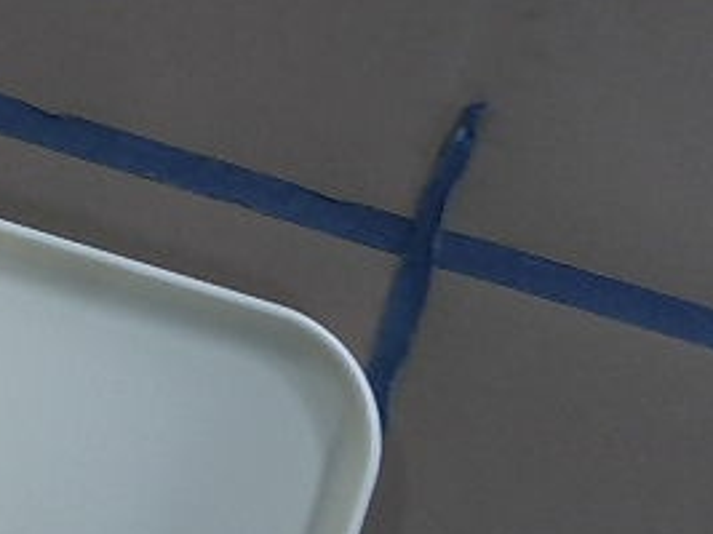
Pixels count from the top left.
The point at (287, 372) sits 31 cm from the camera.
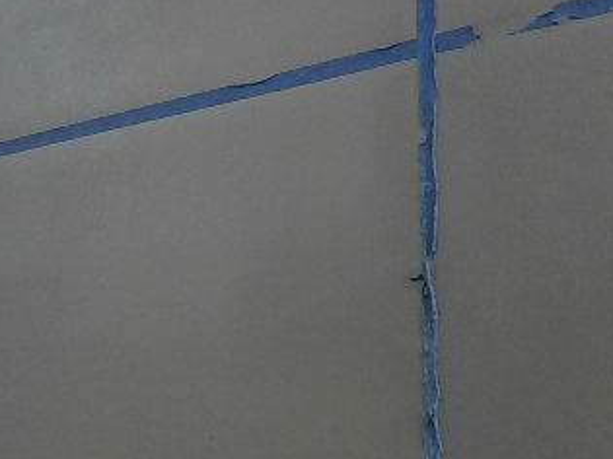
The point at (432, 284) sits 40 cm from the camera.
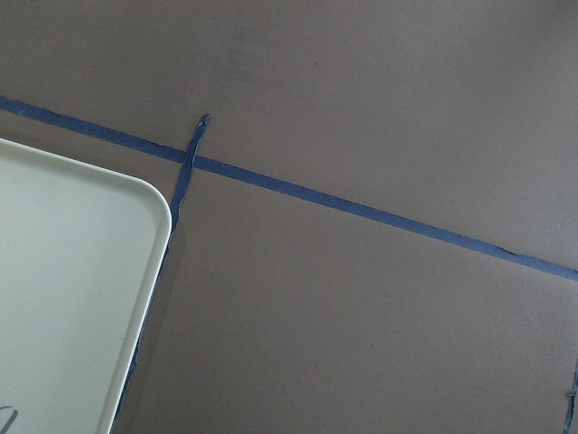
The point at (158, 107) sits 33 cm from the camera.
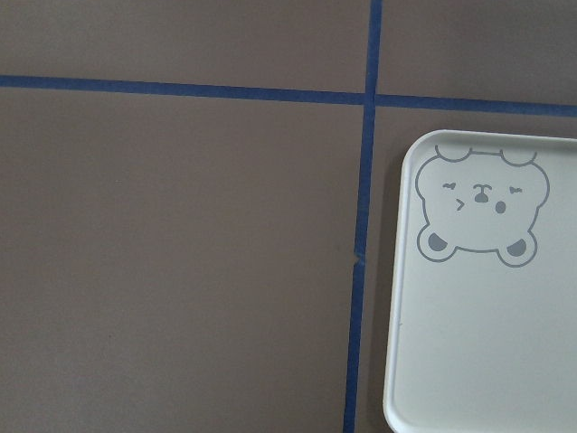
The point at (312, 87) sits 36 cm from the camera.
